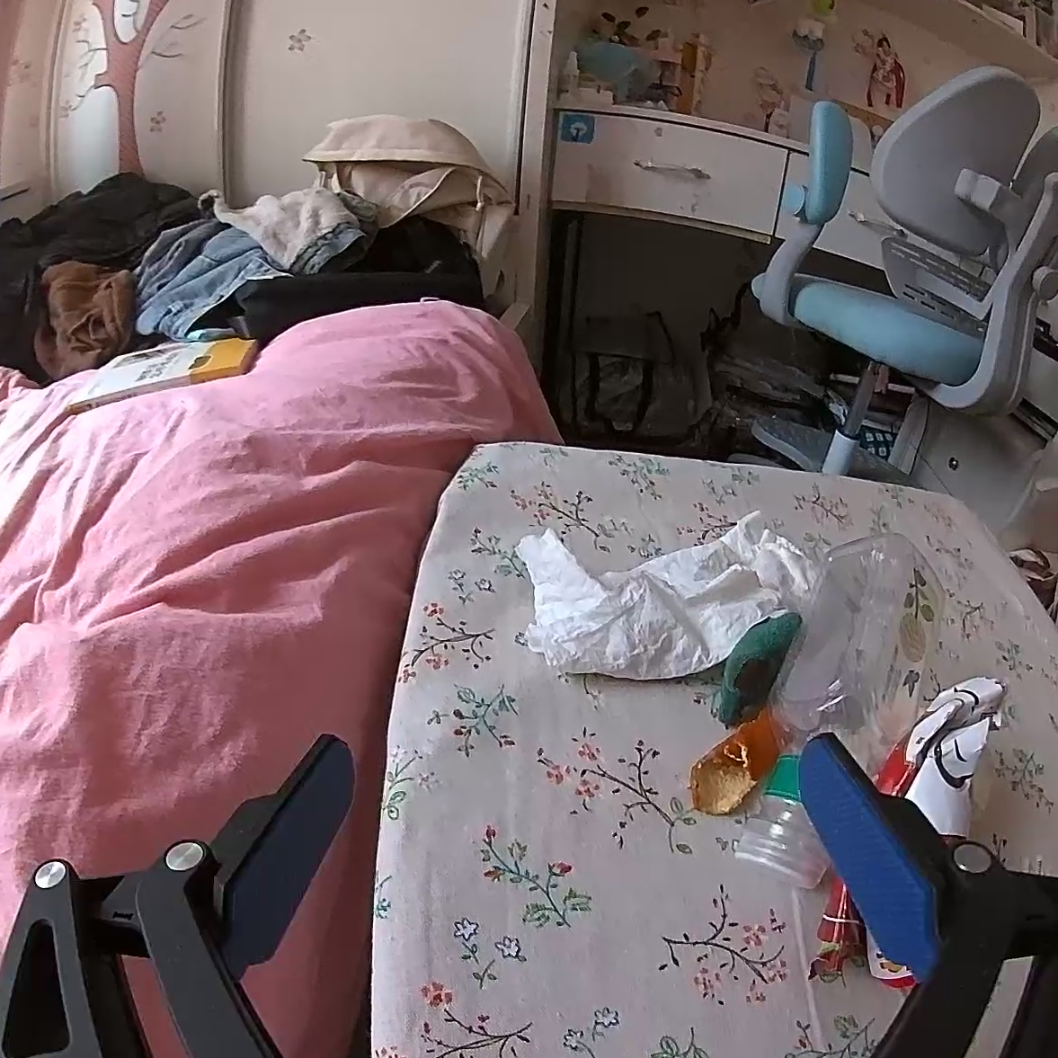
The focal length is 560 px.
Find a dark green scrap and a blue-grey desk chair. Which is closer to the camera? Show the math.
Dark green scrap: at (751, 665), depth ≈ 24.6 cm
Blue-grey desk chair: at (920, 297), depth ≈ 57.4 cm
Comparison: 24.6 < 57.4
Answer: dark green scrap
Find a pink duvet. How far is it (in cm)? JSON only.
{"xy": [127, 585], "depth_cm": 23.9}
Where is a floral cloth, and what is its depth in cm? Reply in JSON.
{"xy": [540, 899], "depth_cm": 19.4}
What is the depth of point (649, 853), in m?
0.214
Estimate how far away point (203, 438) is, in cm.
31.8
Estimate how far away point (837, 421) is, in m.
1.269
